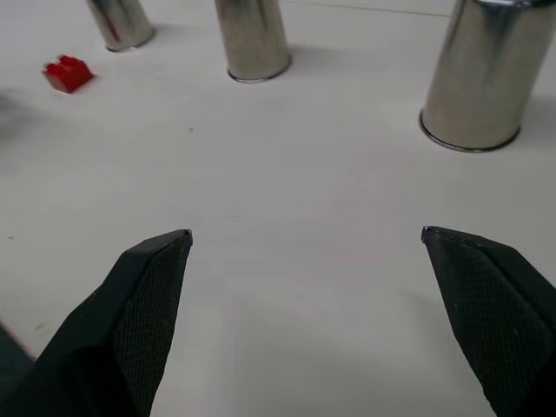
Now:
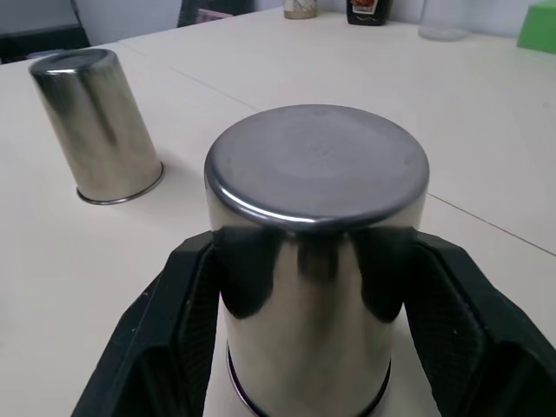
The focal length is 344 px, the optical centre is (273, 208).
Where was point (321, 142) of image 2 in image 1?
out of view
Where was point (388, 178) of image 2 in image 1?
out of view
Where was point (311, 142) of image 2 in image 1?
out of view
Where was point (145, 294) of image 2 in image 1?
on the gripper
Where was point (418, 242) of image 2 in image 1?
on the gripper
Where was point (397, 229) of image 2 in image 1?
on the gripper
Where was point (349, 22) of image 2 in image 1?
out of view
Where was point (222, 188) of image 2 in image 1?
moved
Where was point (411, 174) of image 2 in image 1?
out of view
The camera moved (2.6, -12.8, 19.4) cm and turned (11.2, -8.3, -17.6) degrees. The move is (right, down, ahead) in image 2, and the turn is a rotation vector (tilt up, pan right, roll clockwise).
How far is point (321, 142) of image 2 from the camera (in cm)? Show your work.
In image 1: out of view, so can't triangulate
Depth ≈ 8.5 cm
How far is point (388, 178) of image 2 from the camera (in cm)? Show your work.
In image 1: out of view, so can't triangulate
Depth ≈ 7.2 cm
